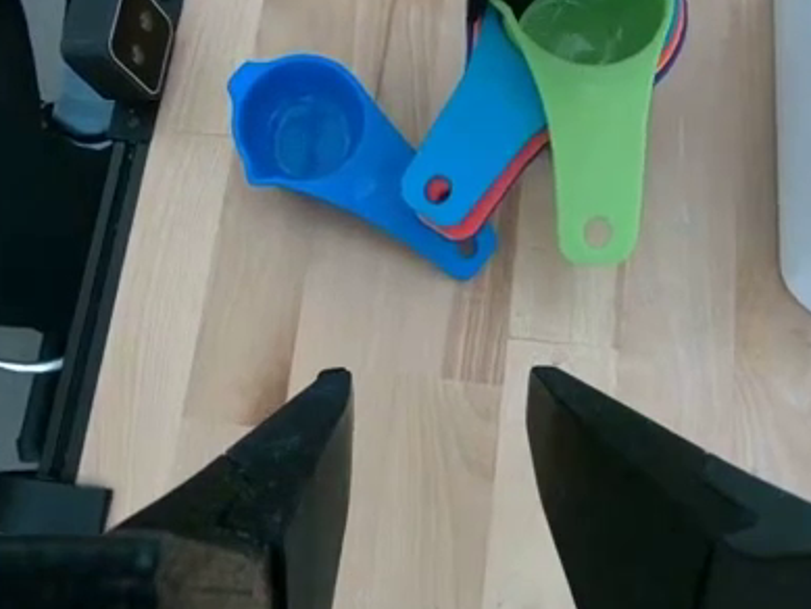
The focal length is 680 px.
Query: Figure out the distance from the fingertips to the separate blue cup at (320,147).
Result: About 22.9 cm straight-line.
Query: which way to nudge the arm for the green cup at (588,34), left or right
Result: I'd say right.
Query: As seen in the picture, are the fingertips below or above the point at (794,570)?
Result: In the picture, the fingertips are above the point at (794,570).
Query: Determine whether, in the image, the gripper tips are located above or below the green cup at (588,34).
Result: In the image, the gripper tips are below the green cup at (588,34).
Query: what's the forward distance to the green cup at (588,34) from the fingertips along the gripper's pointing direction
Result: 19.1 cm.
